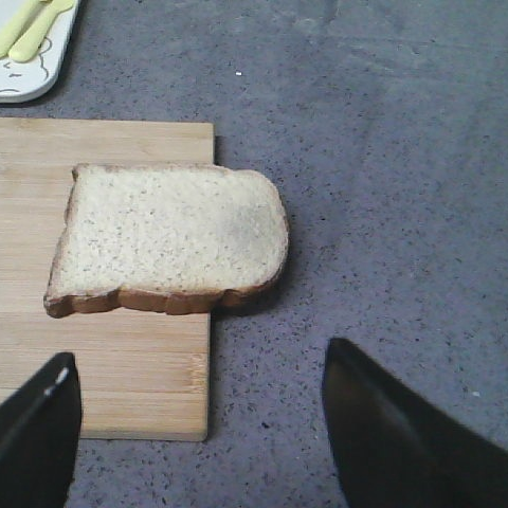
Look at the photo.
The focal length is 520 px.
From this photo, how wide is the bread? Approximately 13.7 centimeters.
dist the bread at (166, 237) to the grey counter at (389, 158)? About 19.8 centimeters.
